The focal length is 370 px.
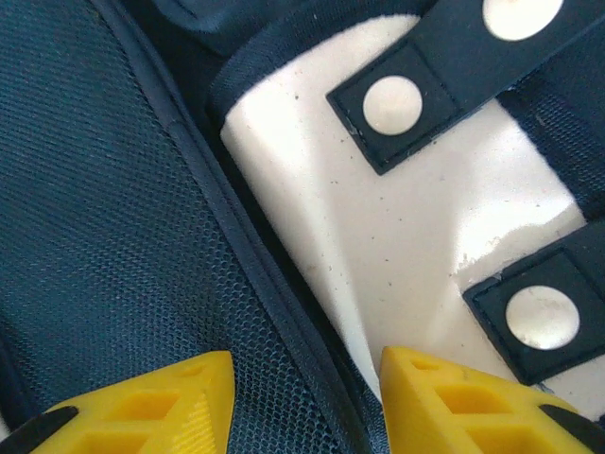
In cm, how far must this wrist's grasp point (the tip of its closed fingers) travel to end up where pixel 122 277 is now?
5.6

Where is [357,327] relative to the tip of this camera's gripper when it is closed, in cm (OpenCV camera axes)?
(1.3, -0.9, 0.2)

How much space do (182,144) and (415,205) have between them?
2.38 inches

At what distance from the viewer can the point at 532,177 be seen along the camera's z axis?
82 mm

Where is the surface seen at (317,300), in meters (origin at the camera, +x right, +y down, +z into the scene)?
(0.003, 0.020, 0.101)

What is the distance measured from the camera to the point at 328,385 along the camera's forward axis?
0.09 meters

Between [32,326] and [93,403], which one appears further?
[32,326]

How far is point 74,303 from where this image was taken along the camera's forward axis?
0.360 feet

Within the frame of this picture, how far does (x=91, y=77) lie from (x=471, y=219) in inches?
4.18

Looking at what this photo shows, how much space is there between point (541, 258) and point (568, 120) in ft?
0.10

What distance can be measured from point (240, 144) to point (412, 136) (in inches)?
1.76

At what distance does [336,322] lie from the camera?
0.10 metres

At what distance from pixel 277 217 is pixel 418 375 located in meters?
0.05

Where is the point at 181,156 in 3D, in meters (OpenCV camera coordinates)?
(-0.032, -0.018, 0.094)

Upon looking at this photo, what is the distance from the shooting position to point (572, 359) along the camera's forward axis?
79 millimetres

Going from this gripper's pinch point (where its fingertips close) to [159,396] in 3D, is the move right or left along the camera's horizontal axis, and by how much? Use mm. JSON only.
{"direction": "left", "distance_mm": 29}

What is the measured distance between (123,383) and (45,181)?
0.07 m

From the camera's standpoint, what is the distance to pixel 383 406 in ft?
0.30

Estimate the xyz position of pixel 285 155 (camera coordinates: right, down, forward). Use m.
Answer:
(-0.005, -0.019, 0.096)

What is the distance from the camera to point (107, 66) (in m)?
0.10

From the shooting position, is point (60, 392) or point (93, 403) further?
point (60, 392)

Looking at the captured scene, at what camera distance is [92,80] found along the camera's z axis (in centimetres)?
10.0

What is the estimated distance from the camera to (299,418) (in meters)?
0.08
